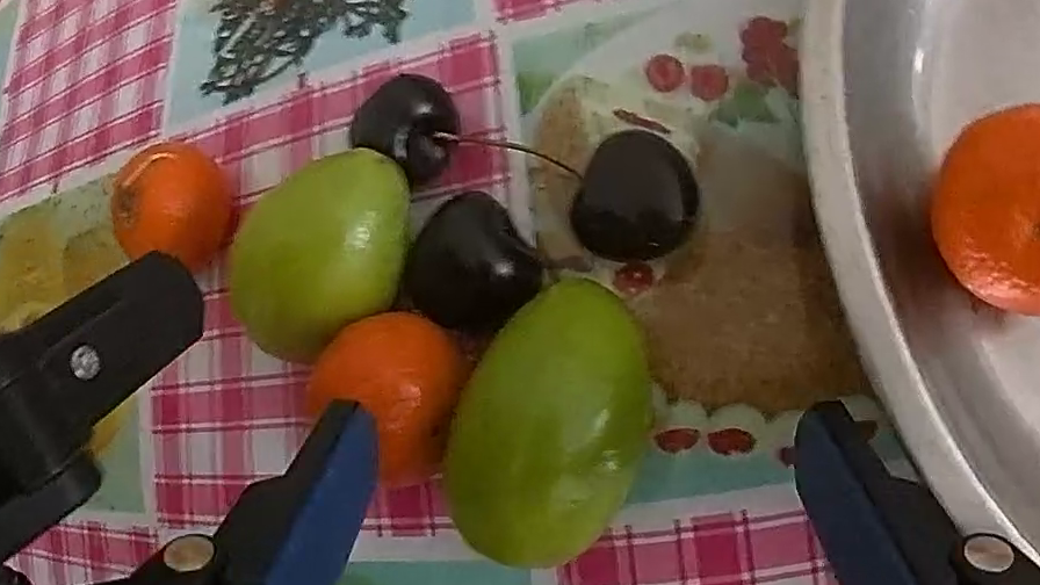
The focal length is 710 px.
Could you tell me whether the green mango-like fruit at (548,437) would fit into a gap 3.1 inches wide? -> yep
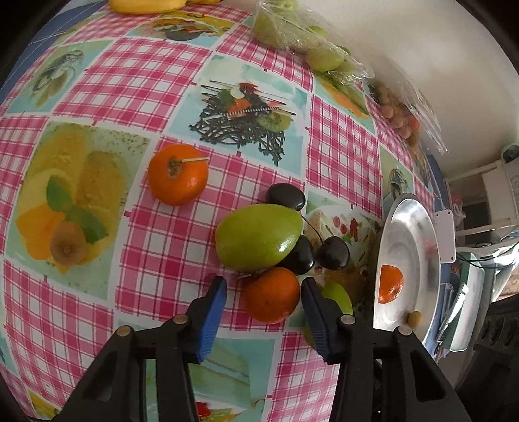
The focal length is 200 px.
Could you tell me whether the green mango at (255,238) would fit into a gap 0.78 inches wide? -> nope
